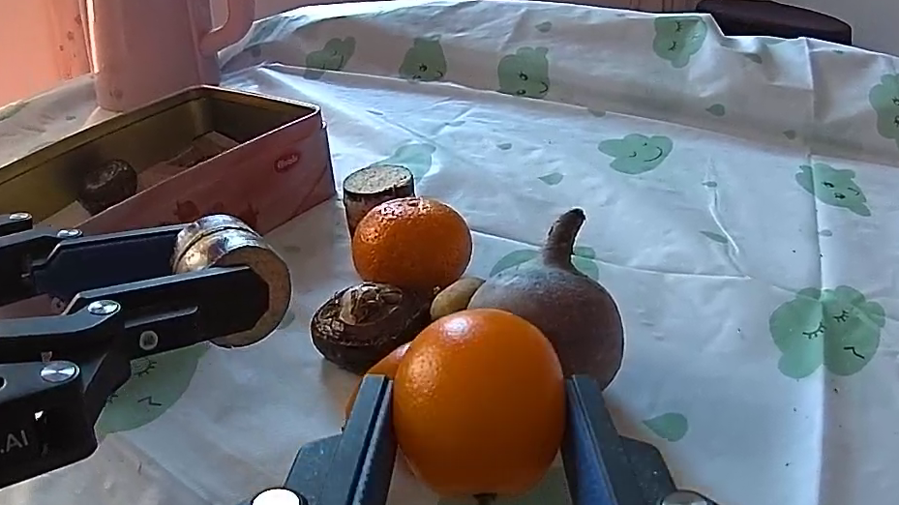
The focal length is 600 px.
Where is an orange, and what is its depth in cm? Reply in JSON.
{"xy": [479, 381], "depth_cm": 10.9}
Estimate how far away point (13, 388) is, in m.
0.079
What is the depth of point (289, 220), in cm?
30.1
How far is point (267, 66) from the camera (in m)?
0.538
